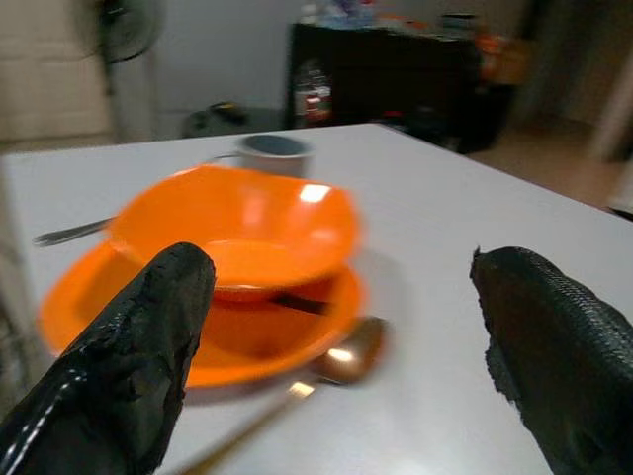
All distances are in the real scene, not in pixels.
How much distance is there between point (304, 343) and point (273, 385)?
1.44 inches

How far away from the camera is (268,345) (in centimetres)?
28.3

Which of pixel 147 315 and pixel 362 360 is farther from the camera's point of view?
pixel 362 360

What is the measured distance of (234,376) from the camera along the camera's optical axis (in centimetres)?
24.7

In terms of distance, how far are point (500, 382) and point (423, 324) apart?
246mm

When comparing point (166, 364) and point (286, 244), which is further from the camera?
point (286, 244)

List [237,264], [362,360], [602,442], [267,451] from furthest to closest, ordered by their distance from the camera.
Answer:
[237,264], [362,360], [267,451], [602,442]

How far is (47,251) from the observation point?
0.361 meters

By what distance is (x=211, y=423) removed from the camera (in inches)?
9.20

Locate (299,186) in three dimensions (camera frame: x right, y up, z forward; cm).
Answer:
(-1.7, 4.7, 40.3)

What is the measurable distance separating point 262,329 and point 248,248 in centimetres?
10.9

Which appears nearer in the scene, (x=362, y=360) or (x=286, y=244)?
(x=362, y=360)

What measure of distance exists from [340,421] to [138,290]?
20.7cm

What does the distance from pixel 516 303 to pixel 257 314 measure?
246 millimetres

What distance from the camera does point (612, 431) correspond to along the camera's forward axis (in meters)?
0.058

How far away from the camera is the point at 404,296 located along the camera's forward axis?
356mm

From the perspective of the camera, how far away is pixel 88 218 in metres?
0.419

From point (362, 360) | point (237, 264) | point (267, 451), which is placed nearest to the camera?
point (267, 451)

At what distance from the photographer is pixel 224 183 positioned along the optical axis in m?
0.400

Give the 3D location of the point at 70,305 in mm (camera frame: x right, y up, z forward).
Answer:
(-169, -50, 275)

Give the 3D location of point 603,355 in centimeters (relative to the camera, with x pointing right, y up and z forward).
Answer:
(4.3, -1.8, 6.0)

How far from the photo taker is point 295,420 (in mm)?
241

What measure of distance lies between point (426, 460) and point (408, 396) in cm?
4.2
